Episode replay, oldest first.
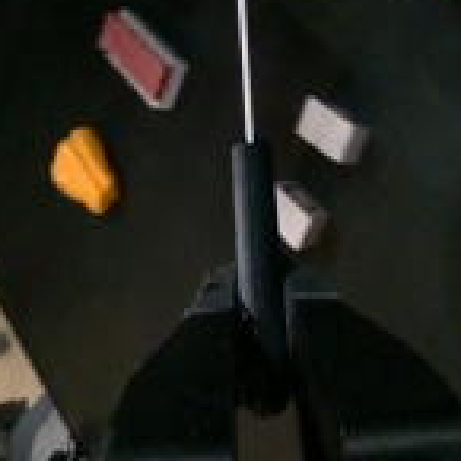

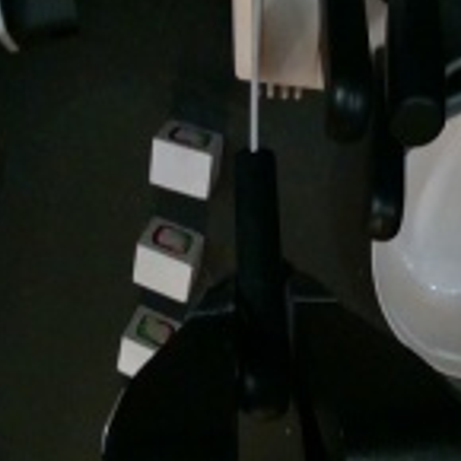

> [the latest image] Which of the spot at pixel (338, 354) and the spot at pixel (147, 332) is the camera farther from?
the spot at pixel (147, 332)
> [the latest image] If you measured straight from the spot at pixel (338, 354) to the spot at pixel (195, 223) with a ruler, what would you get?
25.9 centimeters
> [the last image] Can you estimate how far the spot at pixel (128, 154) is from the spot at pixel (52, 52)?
7.1 centimeters
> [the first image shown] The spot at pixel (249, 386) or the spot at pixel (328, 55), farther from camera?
the spot at pixel (328, 55)
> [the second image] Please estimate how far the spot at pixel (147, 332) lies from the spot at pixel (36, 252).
10.2 centimeters
